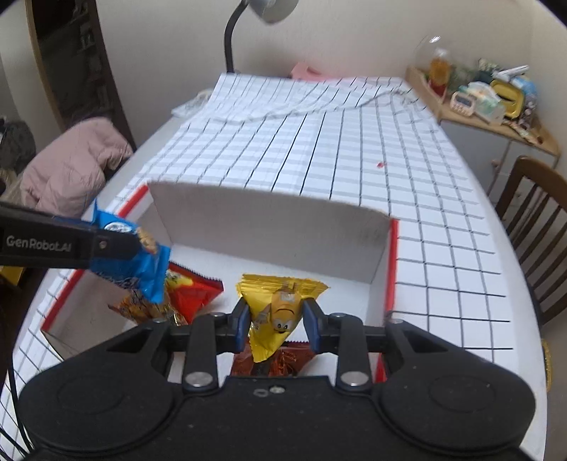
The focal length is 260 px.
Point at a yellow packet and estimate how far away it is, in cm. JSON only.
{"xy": [272, 298], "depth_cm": 13.5}
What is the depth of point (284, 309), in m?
0.132
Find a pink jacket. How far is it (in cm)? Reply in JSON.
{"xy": [63, 178], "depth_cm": 71.4}
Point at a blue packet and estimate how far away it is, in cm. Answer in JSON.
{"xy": [142, 272], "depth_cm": 17.6}
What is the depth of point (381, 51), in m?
0.724
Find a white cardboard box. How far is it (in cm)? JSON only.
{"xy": [221, 232], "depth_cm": 30.8}
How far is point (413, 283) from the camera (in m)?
0.294
